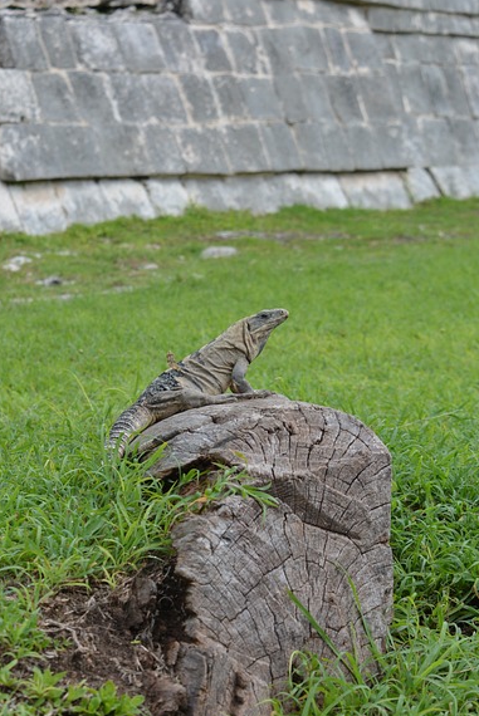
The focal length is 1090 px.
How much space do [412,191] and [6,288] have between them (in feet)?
26.1

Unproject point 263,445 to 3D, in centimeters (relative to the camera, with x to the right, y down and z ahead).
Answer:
(9, 31, 387)

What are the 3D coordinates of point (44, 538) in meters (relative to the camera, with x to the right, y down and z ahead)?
(-0.66, 0.61, 3.66)

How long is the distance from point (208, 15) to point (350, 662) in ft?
38.4

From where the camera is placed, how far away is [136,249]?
11.6 m

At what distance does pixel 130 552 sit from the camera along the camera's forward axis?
11.9 feet

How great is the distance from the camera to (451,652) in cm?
381

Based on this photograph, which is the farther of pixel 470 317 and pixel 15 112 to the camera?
pixel 15 112

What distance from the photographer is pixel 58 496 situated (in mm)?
4008

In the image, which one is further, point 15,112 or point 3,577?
point 15,112

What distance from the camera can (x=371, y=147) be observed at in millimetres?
15516

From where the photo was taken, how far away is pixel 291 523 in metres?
3.82

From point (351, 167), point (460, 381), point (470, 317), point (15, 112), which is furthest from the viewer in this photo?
point (351, 167)

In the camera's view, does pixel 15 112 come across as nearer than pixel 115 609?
No

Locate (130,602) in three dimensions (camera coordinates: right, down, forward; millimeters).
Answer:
(-356, 796, 3530)

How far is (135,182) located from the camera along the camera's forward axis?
1285 centimetres

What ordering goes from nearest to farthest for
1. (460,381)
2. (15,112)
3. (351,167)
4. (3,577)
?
(3,577), (460,381), (15,112), (351,167)

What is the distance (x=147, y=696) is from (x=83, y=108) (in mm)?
10120

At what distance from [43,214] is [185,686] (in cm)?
916

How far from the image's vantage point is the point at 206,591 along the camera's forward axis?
352 centimetres

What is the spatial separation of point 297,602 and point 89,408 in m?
2.05

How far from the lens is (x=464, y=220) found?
15213 mm

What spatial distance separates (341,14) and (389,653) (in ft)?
44.1
